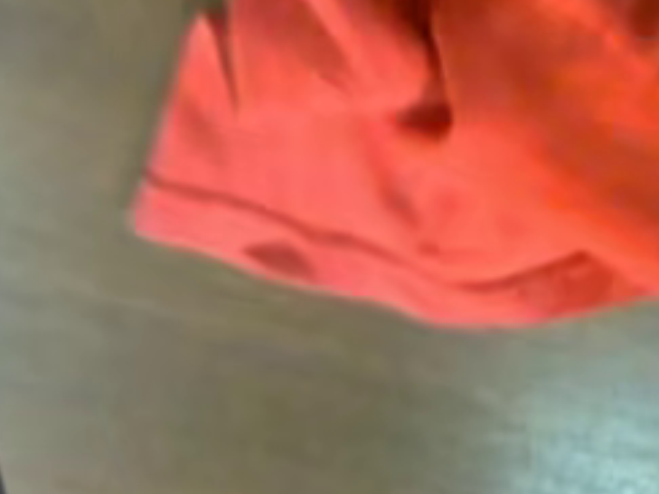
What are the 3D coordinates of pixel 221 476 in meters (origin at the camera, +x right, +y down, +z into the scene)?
(-0.029, 0.063, 0.257)

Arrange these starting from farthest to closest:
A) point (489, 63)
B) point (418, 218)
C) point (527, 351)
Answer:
point (527, 351)
point (418, 218)
point (489, 63)

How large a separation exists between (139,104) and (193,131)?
14 mm

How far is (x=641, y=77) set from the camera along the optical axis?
0.185m

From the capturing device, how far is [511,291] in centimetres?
21.7

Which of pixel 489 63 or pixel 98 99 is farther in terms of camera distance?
pixel 98 99

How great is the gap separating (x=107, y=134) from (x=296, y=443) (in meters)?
0.098

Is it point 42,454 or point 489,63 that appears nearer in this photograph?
point 489,63

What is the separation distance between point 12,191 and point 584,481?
173mm

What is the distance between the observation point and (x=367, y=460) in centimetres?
25.2

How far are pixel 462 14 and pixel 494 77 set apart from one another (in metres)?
0.014

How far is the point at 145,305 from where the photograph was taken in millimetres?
237

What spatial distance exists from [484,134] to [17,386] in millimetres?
148

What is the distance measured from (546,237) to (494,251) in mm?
16

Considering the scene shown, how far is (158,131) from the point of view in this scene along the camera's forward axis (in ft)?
0.714

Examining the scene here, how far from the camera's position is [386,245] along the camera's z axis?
220 millimetres

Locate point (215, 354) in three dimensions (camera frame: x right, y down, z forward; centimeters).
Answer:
(-2.9, 2.8, 24.1)

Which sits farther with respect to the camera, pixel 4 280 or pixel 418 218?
pixel 4 280

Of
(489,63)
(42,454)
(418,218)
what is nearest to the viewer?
(489,63)

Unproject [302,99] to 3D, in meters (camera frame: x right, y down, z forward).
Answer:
(-0.005, -0.030, 0.176)

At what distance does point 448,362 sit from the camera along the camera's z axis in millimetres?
239

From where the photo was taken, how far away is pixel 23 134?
0.221m

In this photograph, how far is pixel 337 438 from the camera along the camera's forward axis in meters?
0.250
